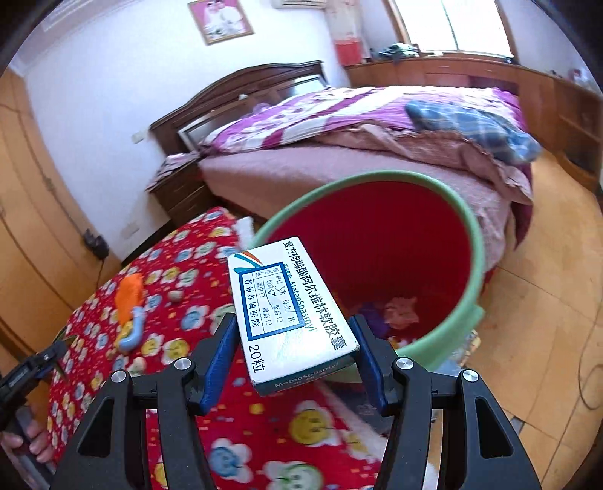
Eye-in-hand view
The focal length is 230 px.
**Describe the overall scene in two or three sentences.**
This is a bedroom with wooden furniture, a large bed with pink and purple bedding, and a framed picture on the wall. In the foreground, a black two-fingered gripper holds a small box near a round, open container. A red cloth with a few small toys on it lies to the left.

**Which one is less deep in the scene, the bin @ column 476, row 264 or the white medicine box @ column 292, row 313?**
the white medicine box

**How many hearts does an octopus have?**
An octopus has three hearts.

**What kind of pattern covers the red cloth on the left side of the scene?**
It is printed with colourful flowers, some with smiling faces.

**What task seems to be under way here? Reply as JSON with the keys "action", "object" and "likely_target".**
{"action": "holding and moving", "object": "small white box", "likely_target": "round bin"}

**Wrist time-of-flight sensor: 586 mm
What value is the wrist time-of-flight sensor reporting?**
586 mm

